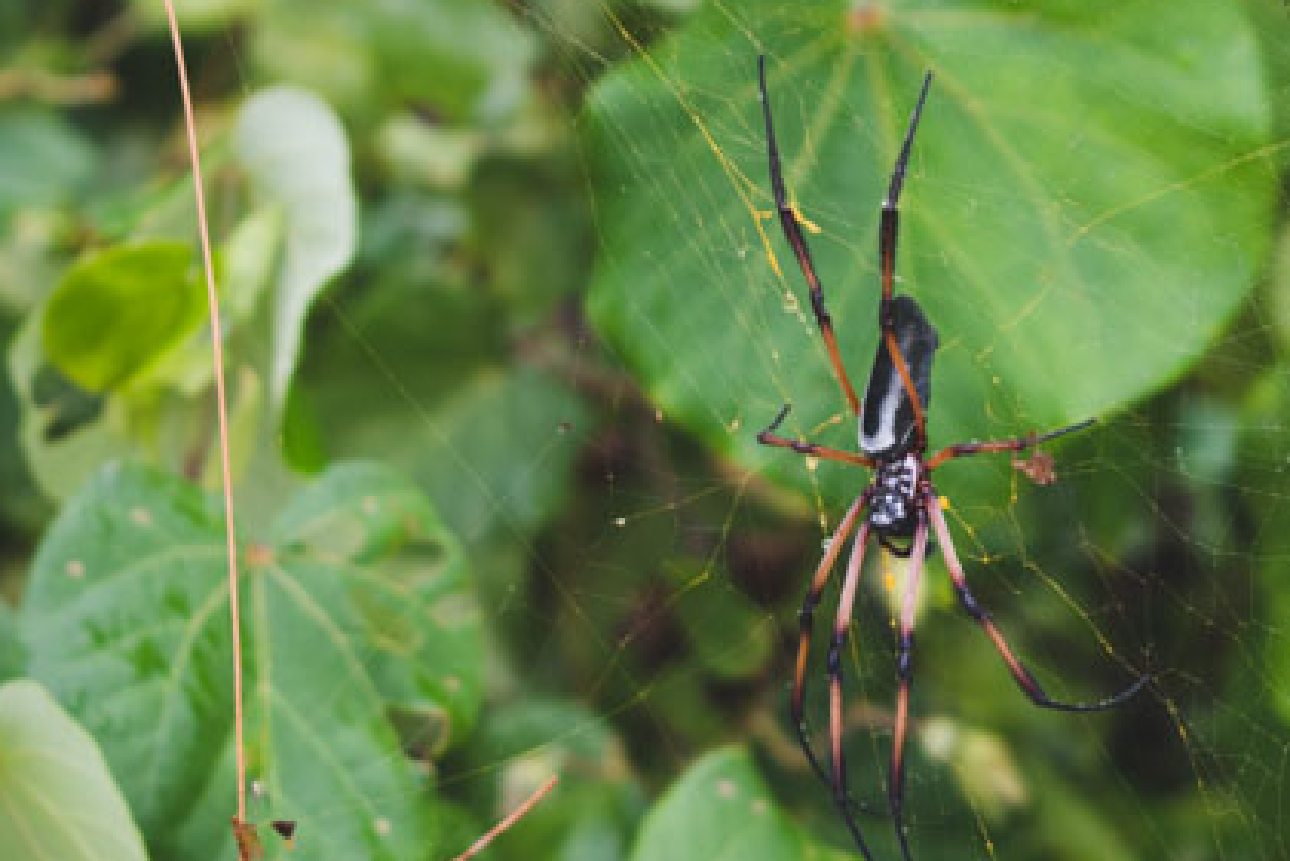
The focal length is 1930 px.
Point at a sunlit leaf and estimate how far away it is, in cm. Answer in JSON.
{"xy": [994, 179], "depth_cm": 32.1}
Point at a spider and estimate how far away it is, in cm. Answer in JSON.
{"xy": [893, 525], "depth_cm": 33.2}
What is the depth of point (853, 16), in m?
0.335
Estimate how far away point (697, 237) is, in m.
0.325
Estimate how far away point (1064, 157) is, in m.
0.321
